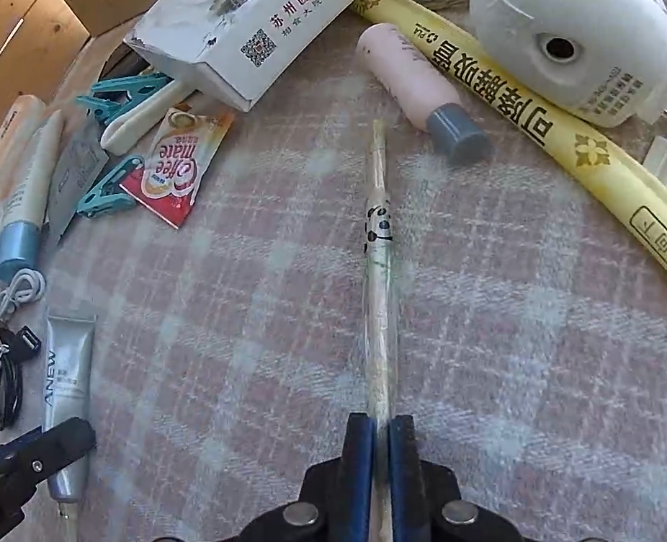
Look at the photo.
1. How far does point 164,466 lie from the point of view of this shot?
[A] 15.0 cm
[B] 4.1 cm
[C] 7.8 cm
[A] 15.0 cm
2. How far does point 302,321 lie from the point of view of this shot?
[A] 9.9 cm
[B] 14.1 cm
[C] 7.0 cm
[B] 14.1 cm
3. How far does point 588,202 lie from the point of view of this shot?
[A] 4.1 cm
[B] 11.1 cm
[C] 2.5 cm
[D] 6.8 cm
[B] 11.1 cm
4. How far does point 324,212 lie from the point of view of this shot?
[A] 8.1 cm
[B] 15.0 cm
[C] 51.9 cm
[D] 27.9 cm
[B] 15.0 cm
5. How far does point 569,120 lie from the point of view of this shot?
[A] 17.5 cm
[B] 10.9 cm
[B] 10.9 cm
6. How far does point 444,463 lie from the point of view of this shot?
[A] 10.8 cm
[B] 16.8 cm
[A] 10.8 cm
